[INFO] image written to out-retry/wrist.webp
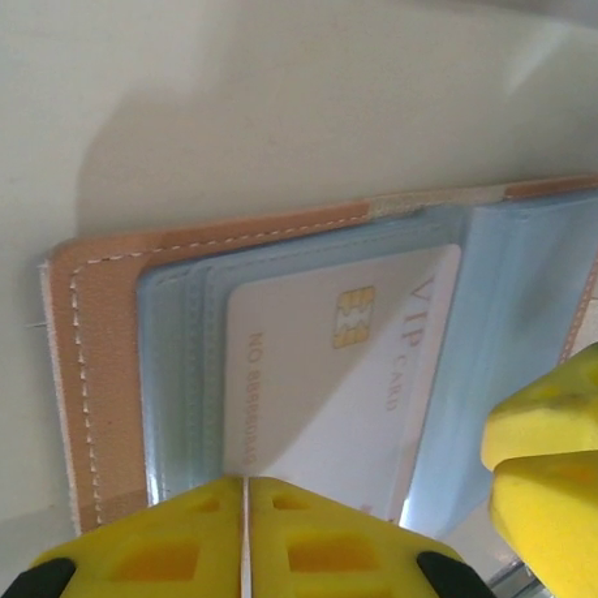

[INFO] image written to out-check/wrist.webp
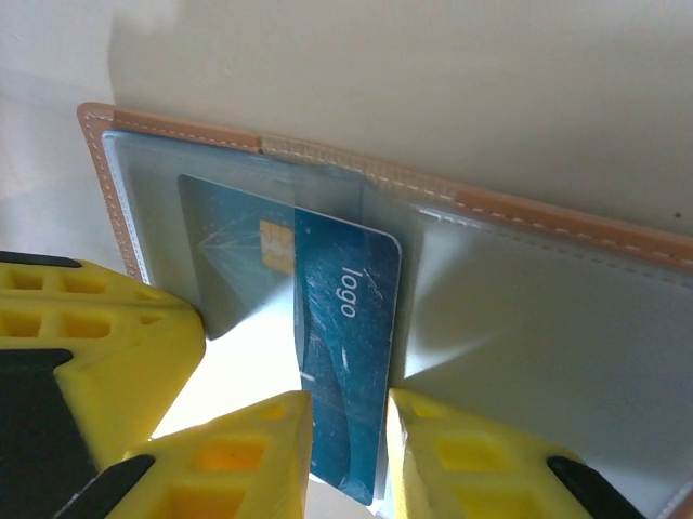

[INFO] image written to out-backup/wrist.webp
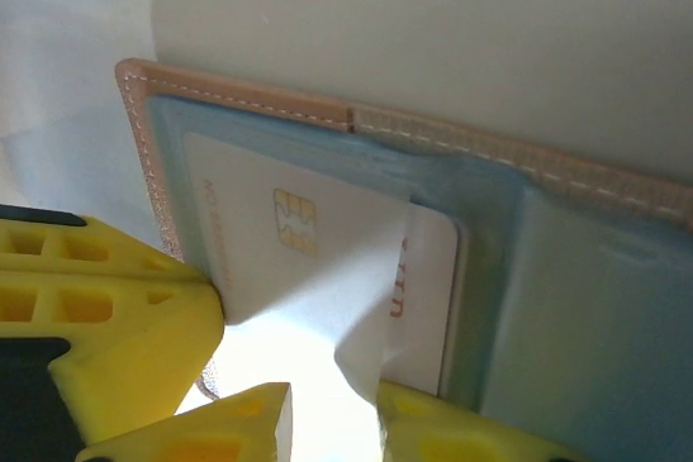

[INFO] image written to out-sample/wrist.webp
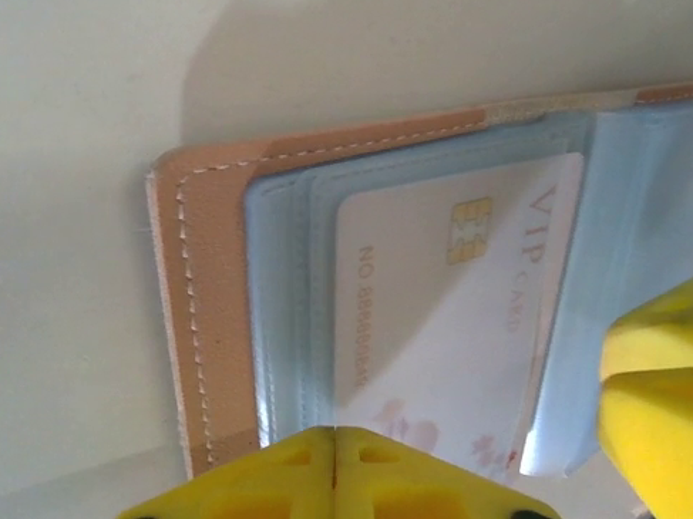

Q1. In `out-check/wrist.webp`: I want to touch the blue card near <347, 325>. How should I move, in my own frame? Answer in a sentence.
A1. Relative to the jaws and in their own frame, the blue card near <347, 325> is 0.1 cm left, 1.9 cm up and 0.6 cm forward.

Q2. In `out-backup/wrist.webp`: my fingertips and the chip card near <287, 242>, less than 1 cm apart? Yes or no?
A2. No.

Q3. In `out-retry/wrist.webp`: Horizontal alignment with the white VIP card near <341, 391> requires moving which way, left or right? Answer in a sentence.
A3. For alignment with the white VIP card near <341, 391>, the direction of travel is right.

